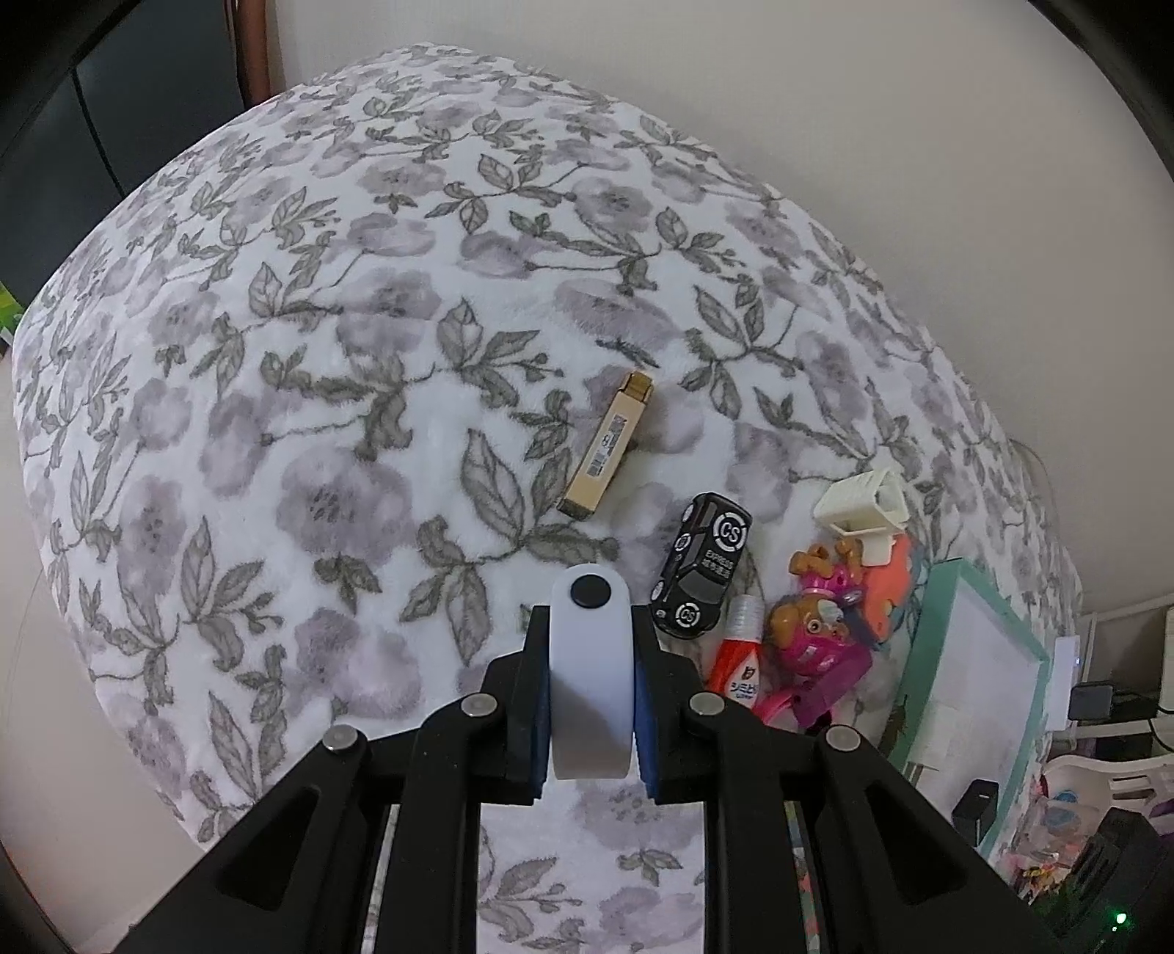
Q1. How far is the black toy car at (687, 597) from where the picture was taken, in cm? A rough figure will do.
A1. about 20 centimeters

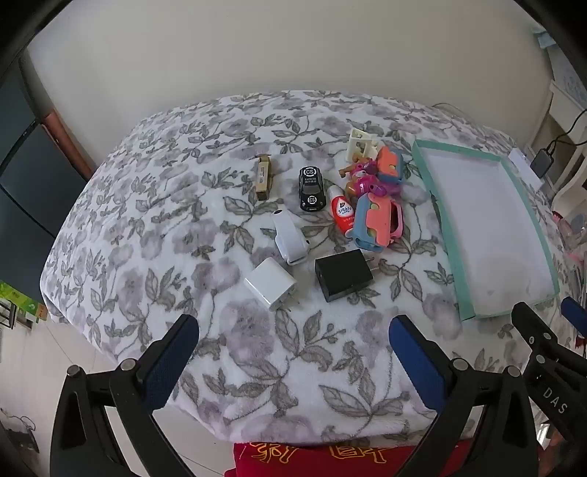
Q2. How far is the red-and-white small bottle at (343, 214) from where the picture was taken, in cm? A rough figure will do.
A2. about 27 centimeters

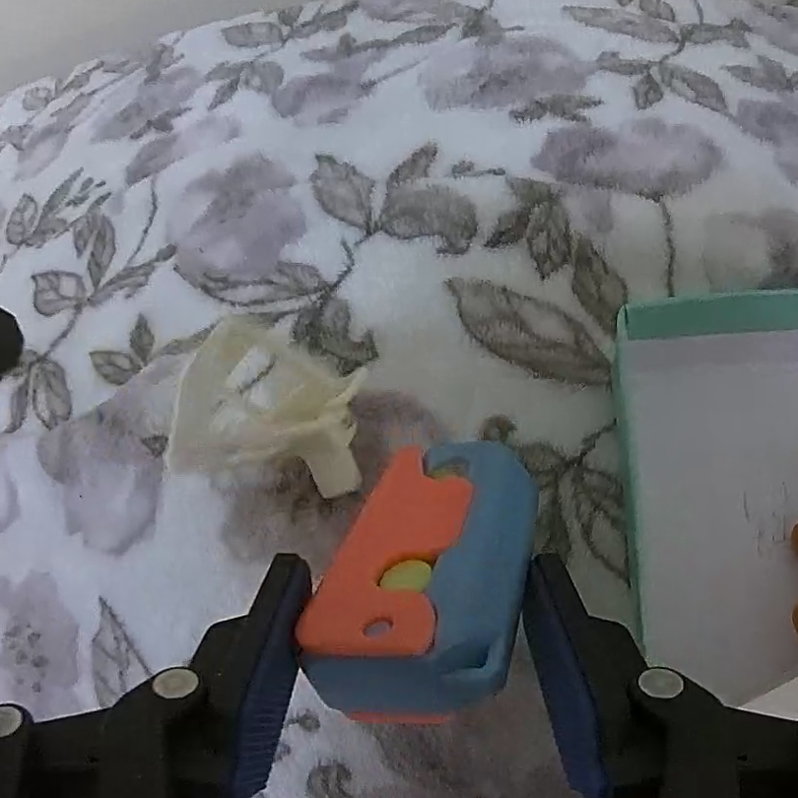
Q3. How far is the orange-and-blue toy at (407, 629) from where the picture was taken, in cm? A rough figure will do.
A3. about 10 centimeters

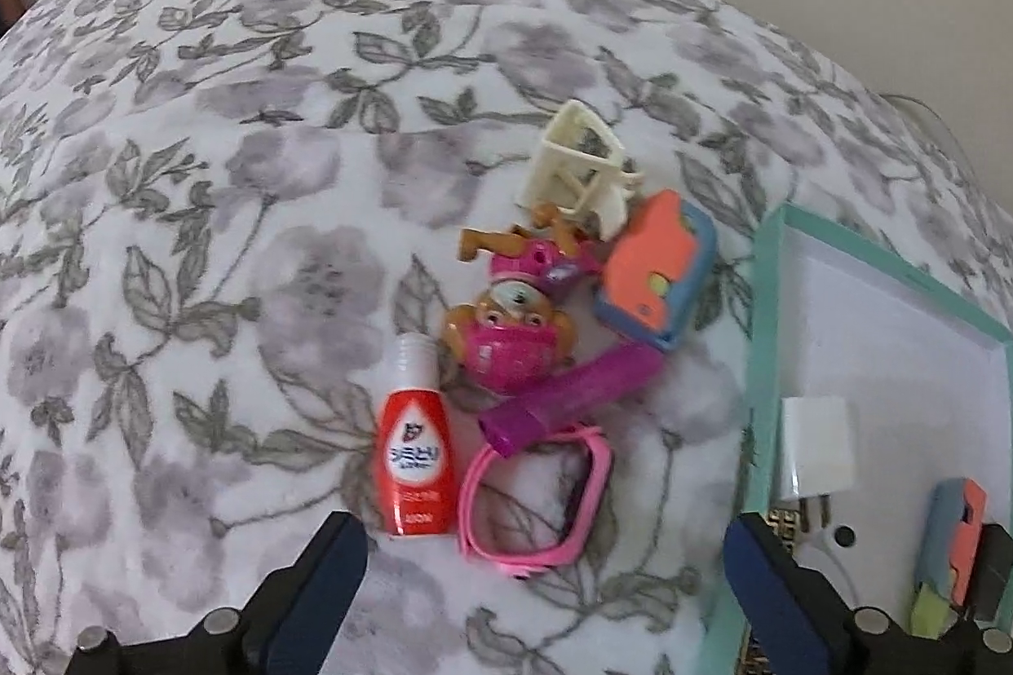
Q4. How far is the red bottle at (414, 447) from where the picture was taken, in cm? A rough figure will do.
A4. about 17 centimeters

